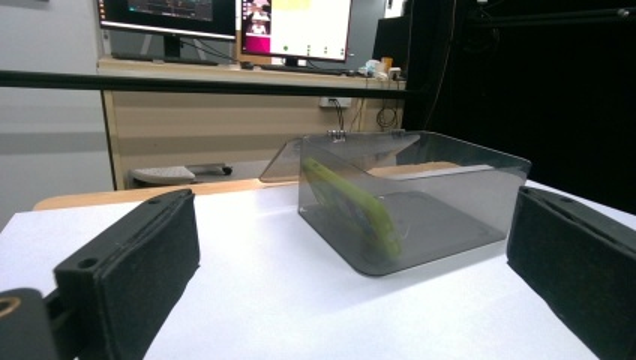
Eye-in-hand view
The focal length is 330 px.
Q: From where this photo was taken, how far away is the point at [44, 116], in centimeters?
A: 112.2 cm
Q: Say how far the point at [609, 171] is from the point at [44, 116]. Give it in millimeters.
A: 1985 mm
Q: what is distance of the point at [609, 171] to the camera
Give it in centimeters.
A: 113.1 cm
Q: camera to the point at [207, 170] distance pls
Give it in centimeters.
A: 223.5 cm
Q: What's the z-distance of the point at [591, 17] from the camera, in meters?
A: 1.058 m
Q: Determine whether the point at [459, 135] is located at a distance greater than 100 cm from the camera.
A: Yes
